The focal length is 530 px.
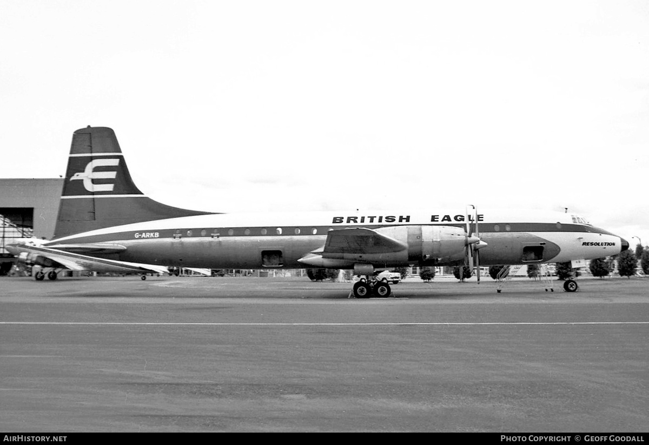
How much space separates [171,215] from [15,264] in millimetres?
50988

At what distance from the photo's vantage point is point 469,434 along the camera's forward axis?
17.3 feet

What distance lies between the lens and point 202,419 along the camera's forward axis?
228 inches

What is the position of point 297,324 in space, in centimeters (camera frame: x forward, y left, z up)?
(1362, 70, -259)

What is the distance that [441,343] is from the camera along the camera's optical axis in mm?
10555

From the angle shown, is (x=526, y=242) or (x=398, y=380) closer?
(x=398, y=380)

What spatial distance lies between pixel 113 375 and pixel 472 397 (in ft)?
16.7

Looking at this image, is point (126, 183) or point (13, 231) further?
point (13, 231)

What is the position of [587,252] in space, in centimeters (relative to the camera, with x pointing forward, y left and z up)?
(2502, -1234, -142)

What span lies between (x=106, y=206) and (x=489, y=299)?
18422 mm

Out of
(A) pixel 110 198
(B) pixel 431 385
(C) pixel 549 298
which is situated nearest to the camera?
(B) pixel 431 385

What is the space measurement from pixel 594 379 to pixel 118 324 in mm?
10827

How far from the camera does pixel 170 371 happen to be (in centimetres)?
815

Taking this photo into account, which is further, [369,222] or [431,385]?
[369,222]

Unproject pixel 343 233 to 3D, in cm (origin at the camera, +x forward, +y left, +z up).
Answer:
(2267, -79, -48)

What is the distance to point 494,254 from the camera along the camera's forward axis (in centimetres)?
2452

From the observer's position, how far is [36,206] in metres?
65.6

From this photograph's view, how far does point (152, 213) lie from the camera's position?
86.2ft

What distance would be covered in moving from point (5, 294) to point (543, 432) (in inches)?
1072

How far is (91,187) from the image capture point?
2633cm

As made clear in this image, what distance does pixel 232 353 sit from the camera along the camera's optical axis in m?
9.59

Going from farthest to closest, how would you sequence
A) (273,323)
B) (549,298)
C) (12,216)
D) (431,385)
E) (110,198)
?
(12,216)
(110,198)
(549,298)
(273,323)
(431,385)

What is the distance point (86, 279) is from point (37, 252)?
9.11 metres
